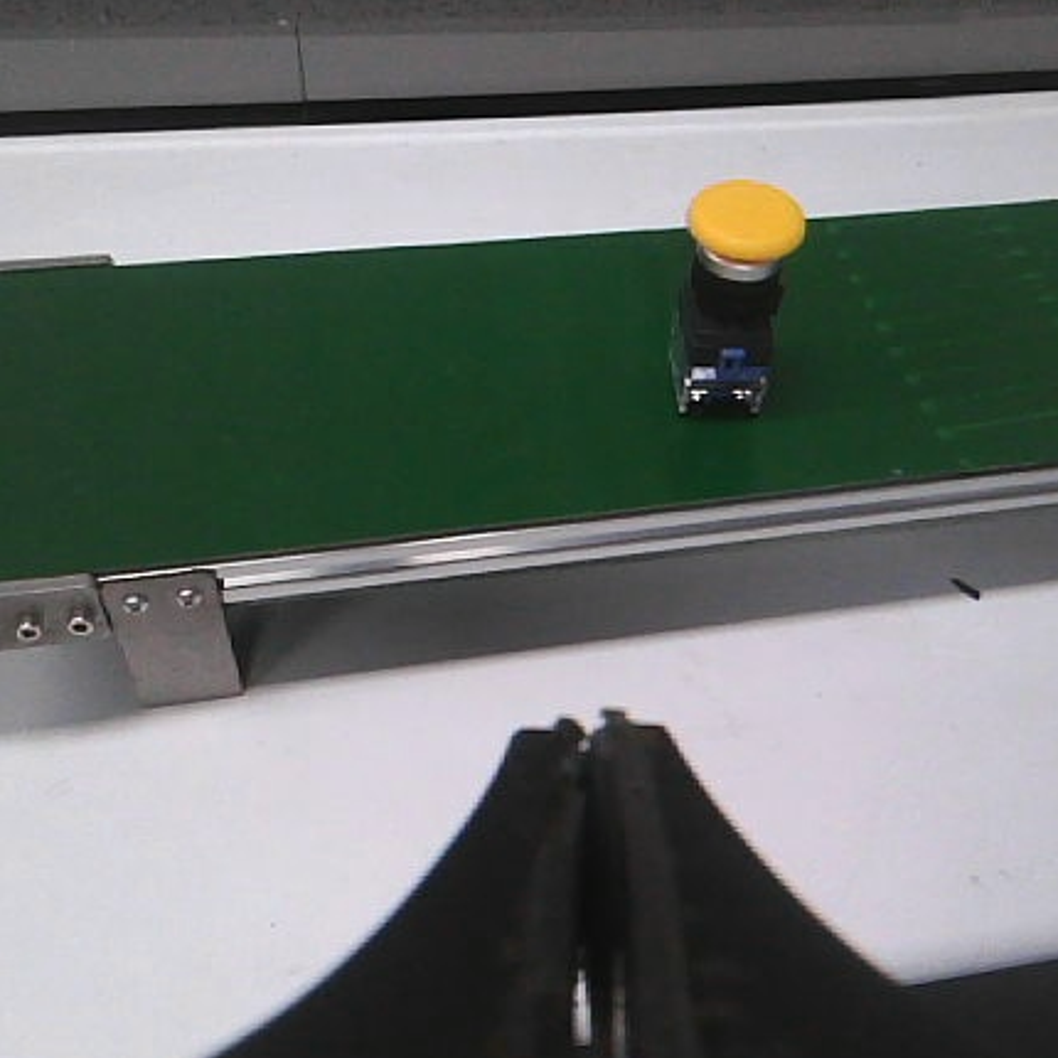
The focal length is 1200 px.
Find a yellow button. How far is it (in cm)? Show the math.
Pixel: (741, 220)
Opposite edges: (690, 221), (805, 221)
Size in the image = 805 − 690 = 115 px
Physical size ≈ 3.7 cm
Depth = focal length × physical size ÷ size in the image = 1200 × 3.7 ÷ 115 = 38.6 cm
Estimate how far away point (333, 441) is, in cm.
40.7
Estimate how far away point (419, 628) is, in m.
0.445
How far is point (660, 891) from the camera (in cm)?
8.6
